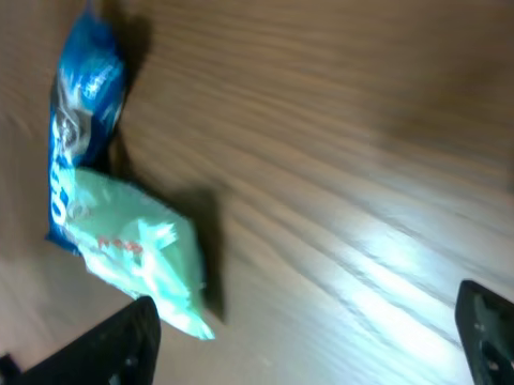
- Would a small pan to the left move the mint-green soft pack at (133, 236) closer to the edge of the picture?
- no
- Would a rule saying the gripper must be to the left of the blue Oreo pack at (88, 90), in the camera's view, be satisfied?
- no
